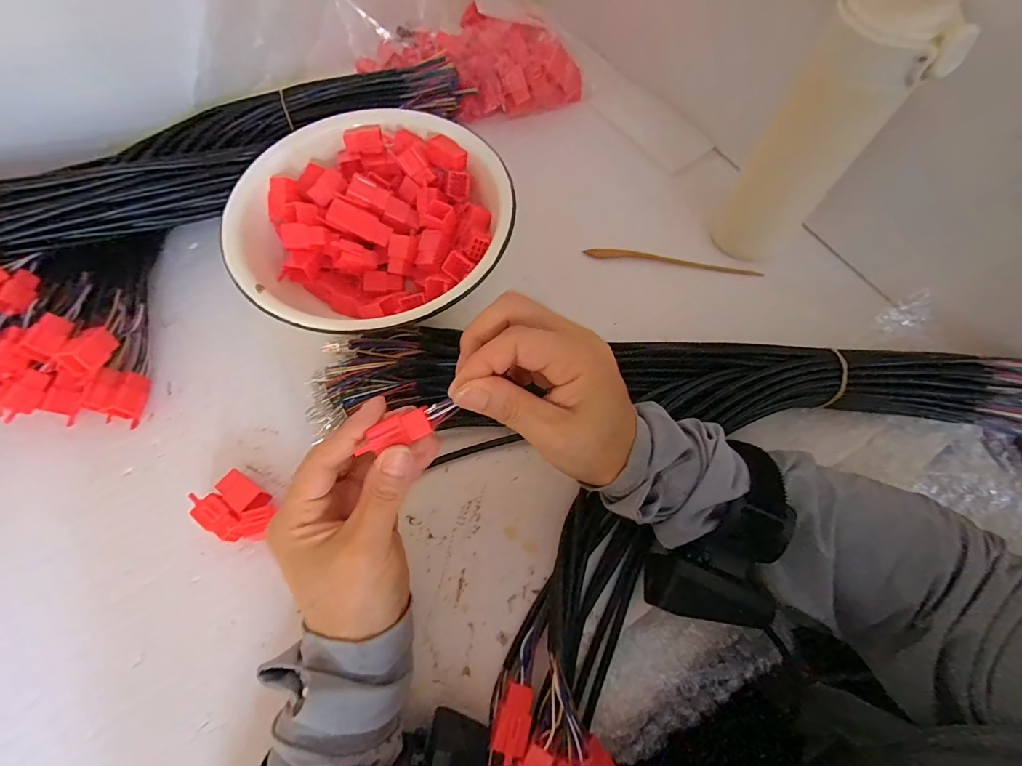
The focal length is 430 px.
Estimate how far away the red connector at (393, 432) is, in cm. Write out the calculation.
Opposite edges: (353, 453), (428, 418)
Actual size ≈ 4.1 cm
Apparent size = √((428 − 353)² + (453 − 418)²) = 83 px
Depth = focal length × actual size ÷ apparent size = 430 × 4.1 ÷ 83 = 21.2 cm
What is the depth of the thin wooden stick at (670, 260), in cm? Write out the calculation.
Opposite edges: (582, 252), (761, 272)
Actual size ≈ 15.8 cm
Apparent size = √((761 − 582)² + (272 − 252)²) = 180 px
Depth = focal length × actual size ÷ apparent size = 430 × 15.8 ÷ 180 = 37.7 cm
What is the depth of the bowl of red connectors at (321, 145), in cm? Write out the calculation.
Opposite edges: (221, 220), (515, 220)
Actual size ≈ 24.4 cm
Apparent size = 515 − 221 = 294 px
Depth = focal length × actual size ÷ apparent size = 430 × 24.4 ÷ 294 = 35.7 cm
